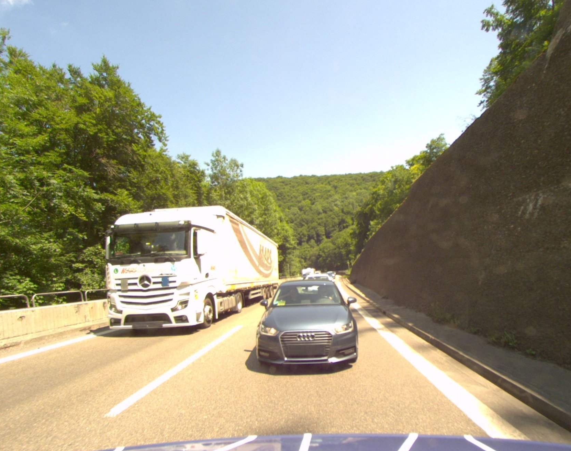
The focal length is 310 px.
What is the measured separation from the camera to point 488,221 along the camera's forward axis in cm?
670

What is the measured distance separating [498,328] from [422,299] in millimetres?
4320

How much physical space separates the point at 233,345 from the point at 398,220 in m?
12.7

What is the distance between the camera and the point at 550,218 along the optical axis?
4795mm

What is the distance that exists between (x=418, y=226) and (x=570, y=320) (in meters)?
8.80

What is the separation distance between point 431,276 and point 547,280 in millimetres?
4953

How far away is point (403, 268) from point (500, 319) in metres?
7.67

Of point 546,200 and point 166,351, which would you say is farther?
point 166,351

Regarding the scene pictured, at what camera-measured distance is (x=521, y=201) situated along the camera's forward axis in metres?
5.68

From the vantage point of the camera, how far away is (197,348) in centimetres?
723

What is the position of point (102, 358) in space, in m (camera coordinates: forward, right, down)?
(6.81, -4.01, 2.95)

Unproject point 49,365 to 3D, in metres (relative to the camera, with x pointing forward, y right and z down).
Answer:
(6.41, -4.83, 2.90)

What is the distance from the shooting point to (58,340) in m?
8.79

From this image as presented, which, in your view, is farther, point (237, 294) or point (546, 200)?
point (237, 294)

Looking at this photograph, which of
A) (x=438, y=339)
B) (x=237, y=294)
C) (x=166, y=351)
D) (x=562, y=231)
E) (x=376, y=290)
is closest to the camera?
(x=562, y=231)

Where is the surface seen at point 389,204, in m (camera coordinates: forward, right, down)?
(75.54, 25.20, -4.67)

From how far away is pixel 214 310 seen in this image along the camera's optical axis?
33.2 ft

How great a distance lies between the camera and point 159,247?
35.5 ft

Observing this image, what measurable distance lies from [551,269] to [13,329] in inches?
472

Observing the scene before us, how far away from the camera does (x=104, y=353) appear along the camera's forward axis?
7.30m

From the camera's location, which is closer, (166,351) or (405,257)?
(166,351)

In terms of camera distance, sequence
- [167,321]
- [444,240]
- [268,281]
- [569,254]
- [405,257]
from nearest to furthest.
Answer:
[569,254] < [167,321] < [444,240] < [405,257] < [268,281]

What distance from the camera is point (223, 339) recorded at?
809cm
